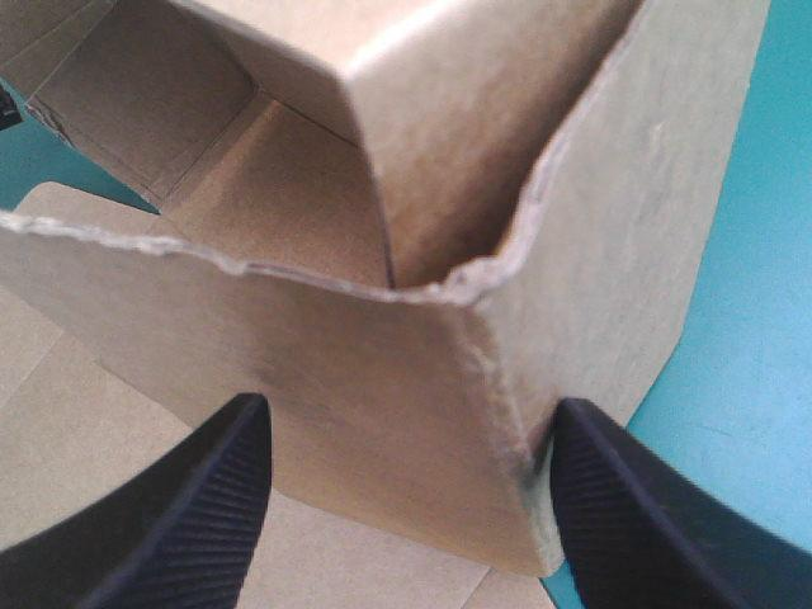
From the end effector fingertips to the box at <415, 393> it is 1.1 in.
